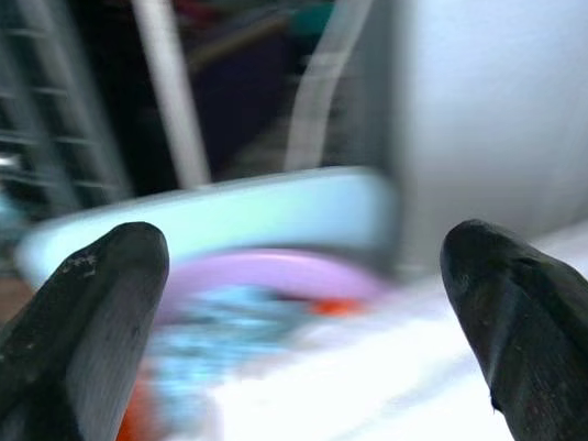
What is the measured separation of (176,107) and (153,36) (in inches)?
6.04

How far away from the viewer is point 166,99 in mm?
1016

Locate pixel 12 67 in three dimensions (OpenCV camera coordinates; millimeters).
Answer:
(-651, -353, 1003)

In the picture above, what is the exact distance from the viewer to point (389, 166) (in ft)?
2.90

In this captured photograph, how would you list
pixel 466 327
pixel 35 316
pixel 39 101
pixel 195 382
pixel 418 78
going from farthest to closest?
pixel 39 101, pixel 418 78, pixel 195 382, pixel 466 327, pixel 35 316

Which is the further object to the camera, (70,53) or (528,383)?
(70,53)

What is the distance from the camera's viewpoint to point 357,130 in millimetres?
908

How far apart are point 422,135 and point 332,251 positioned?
1.605 feet

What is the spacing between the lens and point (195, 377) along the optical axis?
37.9 centimetres

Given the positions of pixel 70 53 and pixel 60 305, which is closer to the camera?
pixel 60 305

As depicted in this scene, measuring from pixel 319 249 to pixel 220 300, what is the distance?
116 mm

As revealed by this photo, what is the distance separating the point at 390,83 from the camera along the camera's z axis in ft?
2.73

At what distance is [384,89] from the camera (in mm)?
853

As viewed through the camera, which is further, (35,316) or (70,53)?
(70,53)

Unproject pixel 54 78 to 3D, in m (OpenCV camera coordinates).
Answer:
(-0.546, -0.322, 0.991)

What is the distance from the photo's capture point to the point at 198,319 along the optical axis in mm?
438

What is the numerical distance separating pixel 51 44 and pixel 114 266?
1085mm

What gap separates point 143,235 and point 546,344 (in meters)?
0.07

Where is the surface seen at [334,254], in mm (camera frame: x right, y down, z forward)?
(42, 36, 475)

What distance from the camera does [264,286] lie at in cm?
46.7

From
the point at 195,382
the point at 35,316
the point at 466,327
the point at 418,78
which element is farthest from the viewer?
the point at 418,78

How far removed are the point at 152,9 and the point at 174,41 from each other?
0.07m

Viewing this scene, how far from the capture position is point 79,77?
98.9 centimetres
